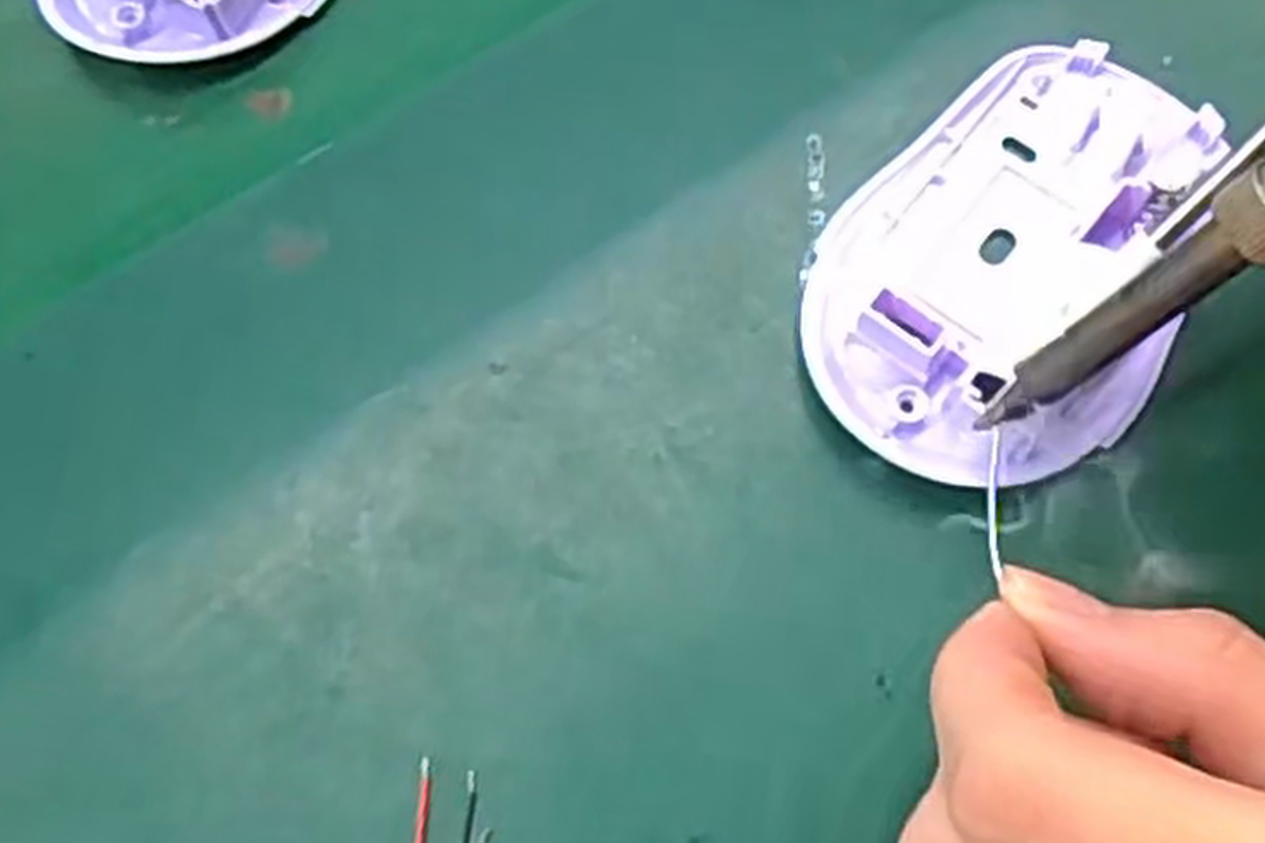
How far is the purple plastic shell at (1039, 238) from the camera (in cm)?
23.9
